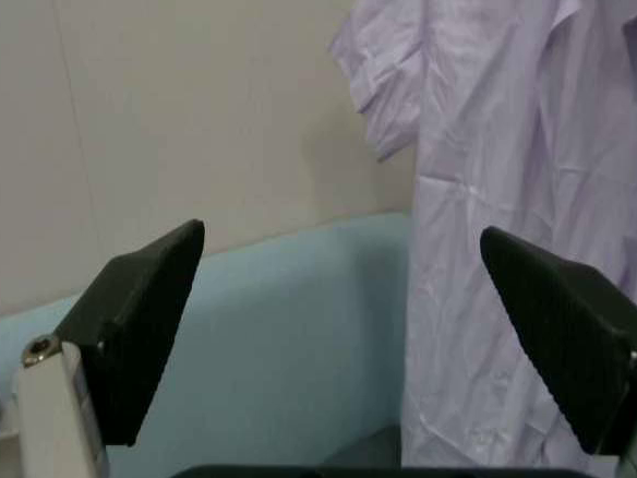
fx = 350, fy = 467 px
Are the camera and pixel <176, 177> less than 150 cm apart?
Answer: Yes
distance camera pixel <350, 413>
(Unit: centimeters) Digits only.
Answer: 81.3
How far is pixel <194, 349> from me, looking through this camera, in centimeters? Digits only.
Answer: 60.9
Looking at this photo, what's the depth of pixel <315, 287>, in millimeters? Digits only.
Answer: 706
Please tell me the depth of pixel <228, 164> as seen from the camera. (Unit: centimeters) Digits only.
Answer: 65.1
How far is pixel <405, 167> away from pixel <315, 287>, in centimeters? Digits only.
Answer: 33.2
